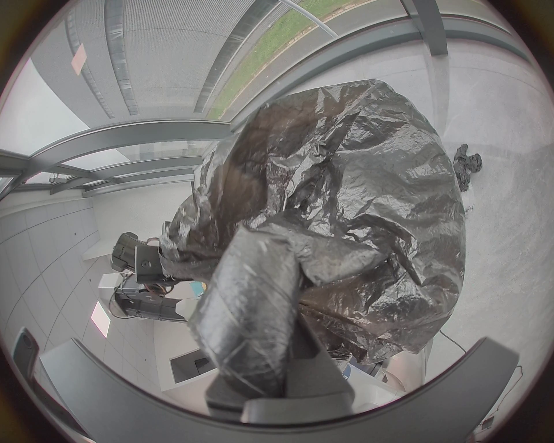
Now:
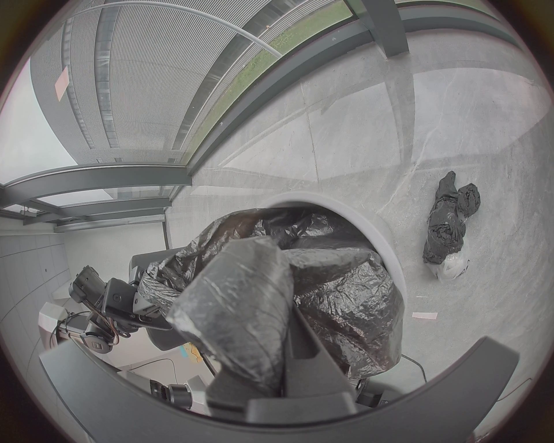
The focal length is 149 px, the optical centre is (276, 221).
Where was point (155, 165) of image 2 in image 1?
[199, 121]
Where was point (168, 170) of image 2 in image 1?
[211, 126]
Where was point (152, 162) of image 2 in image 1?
[197, 117]
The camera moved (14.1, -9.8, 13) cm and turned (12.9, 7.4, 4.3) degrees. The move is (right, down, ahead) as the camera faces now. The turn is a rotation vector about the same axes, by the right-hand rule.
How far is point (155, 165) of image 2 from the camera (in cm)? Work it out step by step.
In image 1: (199, 121)
Lens distortion: too large to triangulate
Depth by eye ≈ 95.4 cm
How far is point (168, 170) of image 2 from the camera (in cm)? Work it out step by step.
In image 1: (211, 126)
Lens distortion: too large to triangulate
Depth by eye ≈ 104.1 cm
